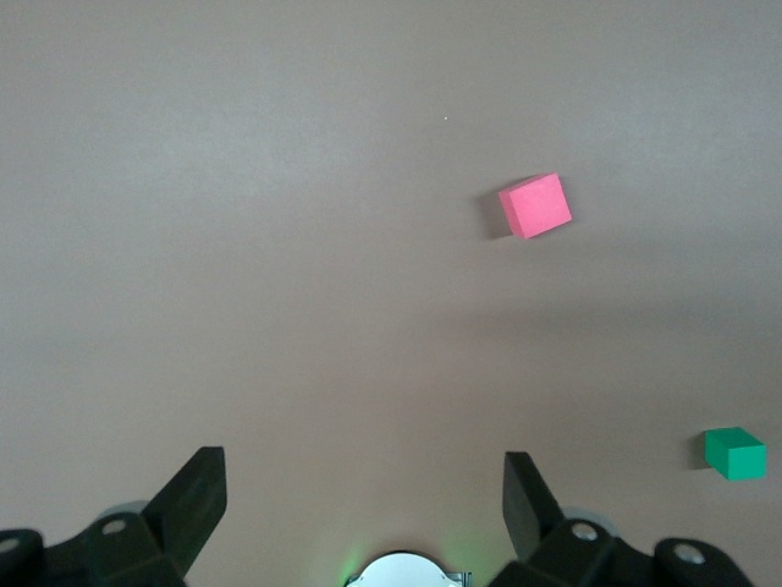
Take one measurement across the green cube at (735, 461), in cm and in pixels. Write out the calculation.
True span ≈ 7.1 cm
Edge pixels: (735, 428), (735, 479)
Span in the image = 479 − 428 = 51 px
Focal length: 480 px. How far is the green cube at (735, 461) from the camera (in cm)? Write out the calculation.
Depth = focal length × true span / span in the image = 480 × 7.1 / 51 = 66.8 cm
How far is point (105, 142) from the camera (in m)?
0.60
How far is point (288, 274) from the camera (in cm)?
63.7
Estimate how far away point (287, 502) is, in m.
0.71
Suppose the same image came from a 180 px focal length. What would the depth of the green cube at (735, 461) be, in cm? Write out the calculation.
Depth = focal length × true span / span in the image = 180 × 7.1 / 51 = 25.1 cm
